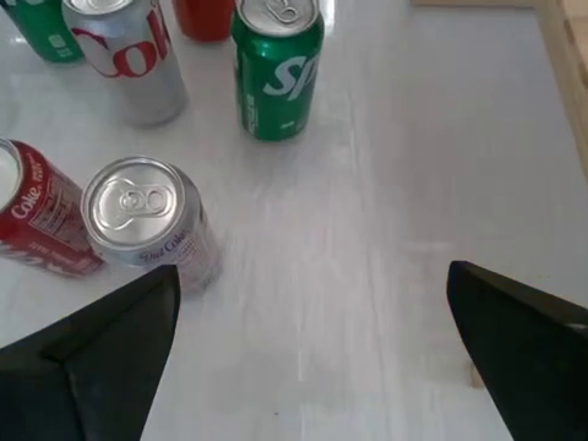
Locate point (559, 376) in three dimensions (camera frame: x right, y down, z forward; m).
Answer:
(0.047, 0.028, 0.072)

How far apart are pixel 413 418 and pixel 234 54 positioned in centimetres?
28.9

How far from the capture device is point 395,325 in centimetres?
30.7

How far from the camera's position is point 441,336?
0.306m

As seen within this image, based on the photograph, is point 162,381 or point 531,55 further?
point 531,55

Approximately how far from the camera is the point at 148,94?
1.043 ft

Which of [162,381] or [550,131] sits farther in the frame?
[550,131]

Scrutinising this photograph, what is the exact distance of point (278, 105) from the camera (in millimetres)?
304

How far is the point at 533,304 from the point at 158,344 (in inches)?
3.15

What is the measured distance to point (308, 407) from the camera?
28.3cm

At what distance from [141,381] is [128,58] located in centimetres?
26.0

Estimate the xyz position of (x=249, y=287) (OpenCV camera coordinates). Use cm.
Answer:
(-3.6, 5.3, 31.2)

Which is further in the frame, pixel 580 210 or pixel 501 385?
pixel 580 210

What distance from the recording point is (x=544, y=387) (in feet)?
0.246

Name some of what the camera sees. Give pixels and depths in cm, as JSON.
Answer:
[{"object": "silver can", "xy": [147, 221], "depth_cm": 20.0}]

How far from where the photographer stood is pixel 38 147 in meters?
0.347

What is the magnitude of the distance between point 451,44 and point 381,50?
75 millimetres

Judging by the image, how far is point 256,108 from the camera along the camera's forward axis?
312 mm
